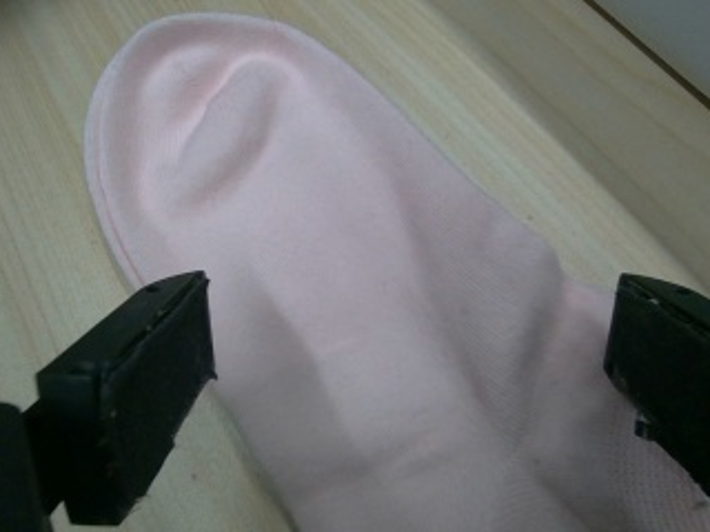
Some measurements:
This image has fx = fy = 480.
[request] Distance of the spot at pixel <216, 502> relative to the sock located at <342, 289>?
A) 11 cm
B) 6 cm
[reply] B)
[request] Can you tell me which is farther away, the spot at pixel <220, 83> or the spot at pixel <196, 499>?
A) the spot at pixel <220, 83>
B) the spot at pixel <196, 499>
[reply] A)
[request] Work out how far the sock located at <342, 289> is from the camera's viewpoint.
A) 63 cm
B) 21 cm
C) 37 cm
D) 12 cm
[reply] D)
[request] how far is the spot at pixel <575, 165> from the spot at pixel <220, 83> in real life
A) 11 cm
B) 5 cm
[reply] A)
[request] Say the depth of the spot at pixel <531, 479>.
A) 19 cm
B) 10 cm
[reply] B)
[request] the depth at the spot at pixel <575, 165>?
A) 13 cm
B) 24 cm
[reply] A)
